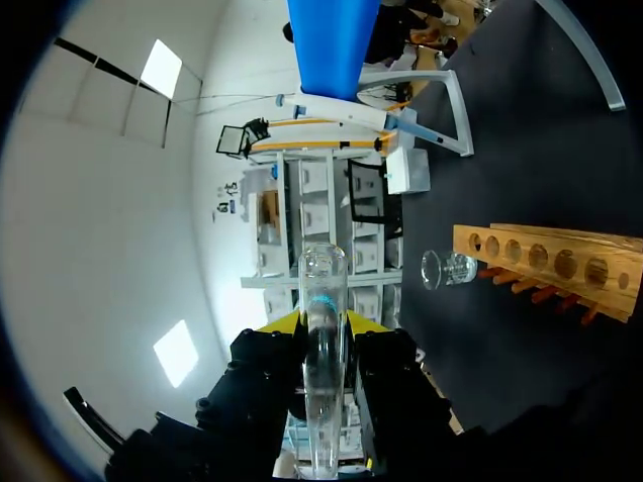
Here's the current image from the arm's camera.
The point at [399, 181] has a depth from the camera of 0.46 meters.
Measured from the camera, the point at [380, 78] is 0.24 meters away.
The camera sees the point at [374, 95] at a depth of 2.00 meters.
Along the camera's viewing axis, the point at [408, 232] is 0.59 meters out.
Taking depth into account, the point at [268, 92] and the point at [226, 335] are 3.23 meters apart.
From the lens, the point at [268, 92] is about 2.04 meters away.
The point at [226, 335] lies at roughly 2.59 meters from the camera.
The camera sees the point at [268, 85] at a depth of 2.03 meters.
